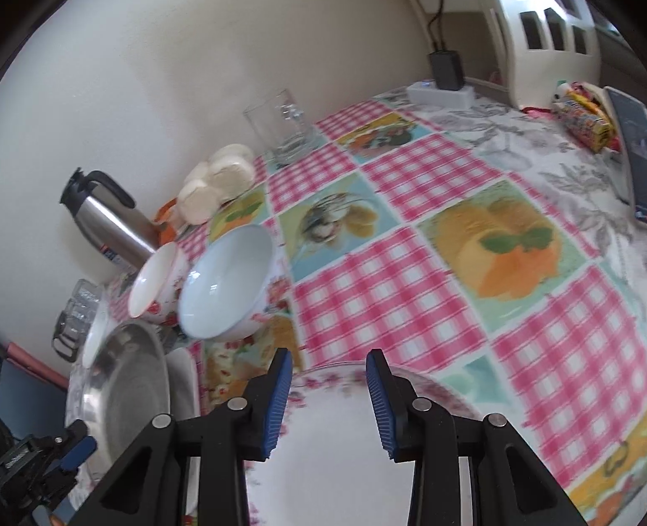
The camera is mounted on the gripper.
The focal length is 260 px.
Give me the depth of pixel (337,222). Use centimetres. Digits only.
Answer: 26.6
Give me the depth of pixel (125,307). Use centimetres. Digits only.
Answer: 42.6
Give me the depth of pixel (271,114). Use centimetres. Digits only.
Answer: 34.5
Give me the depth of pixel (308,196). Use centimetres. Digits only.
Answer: 31.8
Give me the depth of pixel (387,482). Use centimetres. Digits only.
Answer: 10.9
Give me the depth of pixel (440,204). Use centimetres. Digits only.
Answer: 22.0
